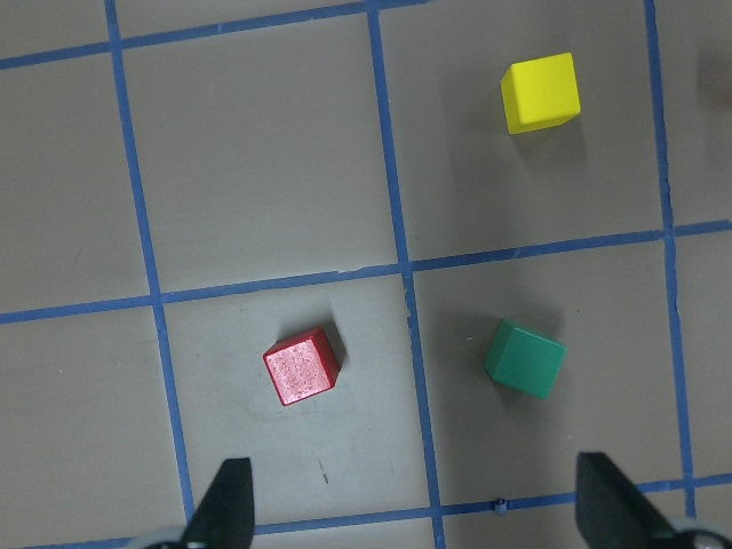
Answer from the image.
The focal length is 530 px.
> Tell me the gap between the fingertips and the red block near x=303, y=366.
Roughly 30.6 centimetres.
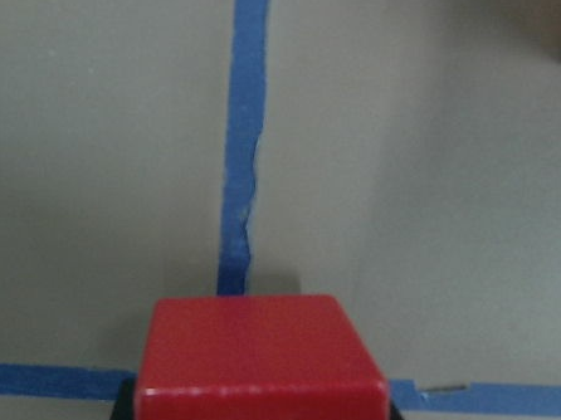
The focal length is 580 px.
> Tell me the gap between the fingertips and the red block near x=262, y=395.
Roughly 4.8 centimetres.
